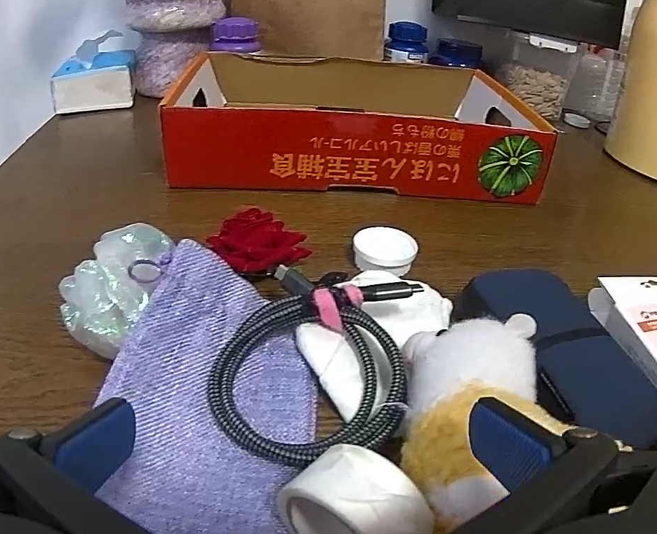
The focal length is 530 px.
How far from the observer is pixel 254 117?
37.9cm

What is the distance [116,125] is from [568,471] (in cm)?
57.7

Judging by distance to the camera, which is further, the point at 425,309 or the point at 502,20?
the point at 502,20

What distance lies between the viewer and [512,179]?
423 millimetres

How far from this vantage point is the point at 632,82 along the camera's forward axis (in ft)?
1.735

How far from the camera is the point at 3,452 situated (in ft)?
0.258

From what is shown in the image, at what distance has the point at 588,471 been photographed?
80 millimetres

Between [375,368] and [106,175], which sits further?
[106,175]

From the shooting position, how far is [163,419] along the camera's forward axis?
0.700 ft

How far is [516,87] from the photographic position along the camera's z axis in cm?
66.1

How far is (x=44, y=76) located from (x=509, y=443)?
0.832 metres

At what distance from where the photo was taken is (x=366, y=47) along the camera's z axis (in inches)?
25.64

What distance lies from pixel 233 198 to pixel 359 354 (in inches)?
8.17

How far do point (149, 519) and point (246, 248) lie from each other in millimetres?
164

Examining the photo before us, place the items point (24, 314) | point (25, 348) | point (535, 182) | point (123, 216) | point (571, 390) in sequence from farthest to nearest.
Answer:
point (535, 182)
point (123, 216)
point (24, 314)
point (25, 348)
point (571, 390)

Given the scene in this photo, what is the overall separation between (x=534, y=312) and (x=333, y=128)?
20.7cm

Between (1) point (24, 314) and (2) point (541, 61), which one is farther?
(2) point (541, 61)

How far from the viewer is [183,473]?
0.648 ft

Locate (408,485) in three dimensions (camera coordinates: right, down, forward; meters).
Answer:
(0.026, 0.069, 0.154)

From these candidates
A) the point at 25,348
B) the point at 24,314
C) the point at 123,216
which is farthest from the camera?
the point at 123,216

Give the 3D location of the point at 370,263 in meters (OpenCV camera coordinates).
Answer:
(0.026, -0.002, 0.323)

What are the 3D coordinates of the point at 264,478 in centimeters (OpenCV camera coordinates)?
(-2.5, 8.6, 20.0)

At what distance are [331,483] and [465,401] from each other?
0.189 feet
